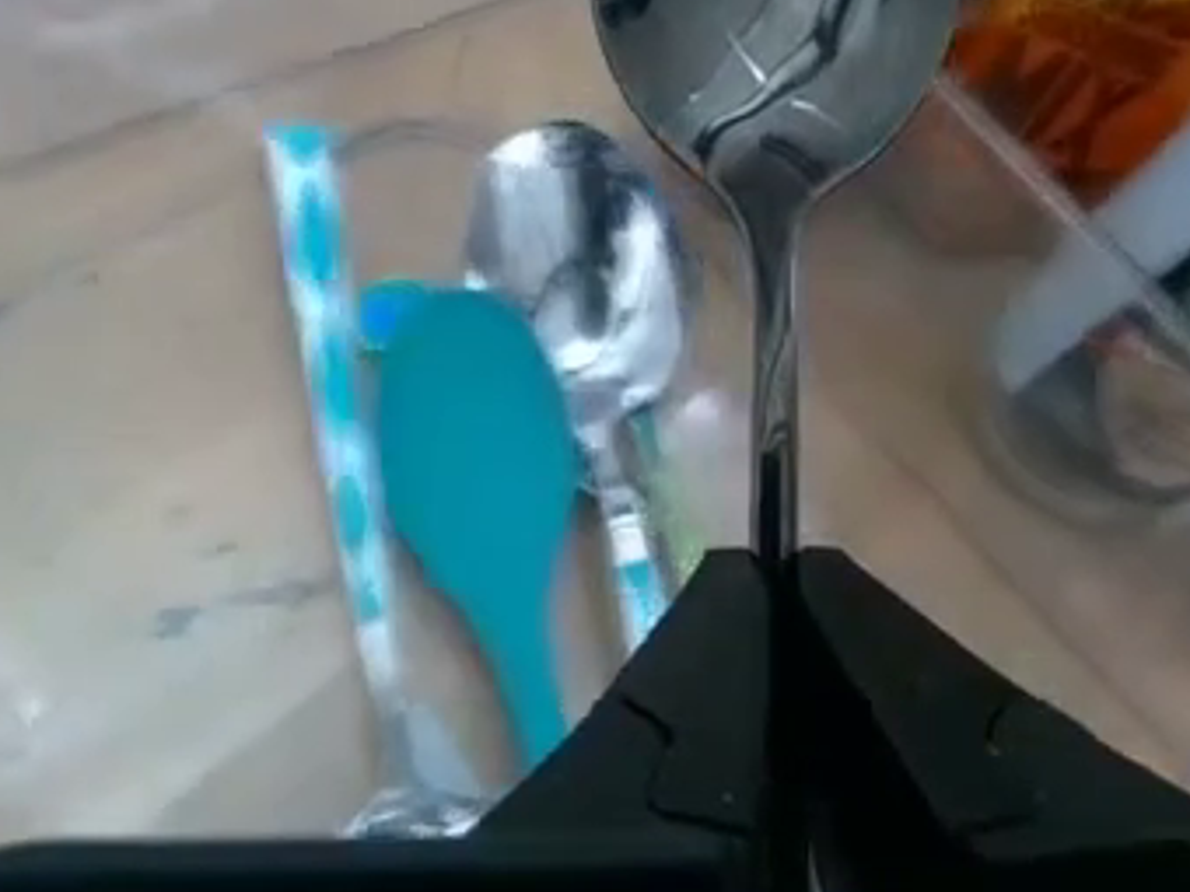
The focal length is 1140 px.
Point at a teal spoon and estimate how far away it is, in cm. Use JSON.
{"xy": [474, 418], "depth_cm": 20.7}
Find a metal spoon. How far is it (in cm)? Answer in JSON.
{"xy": [572, 236], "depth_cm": 21.0}
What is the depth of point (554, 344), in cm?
21.0
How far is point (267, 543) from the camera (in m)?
0.20
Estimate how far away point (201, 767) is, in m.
0.18
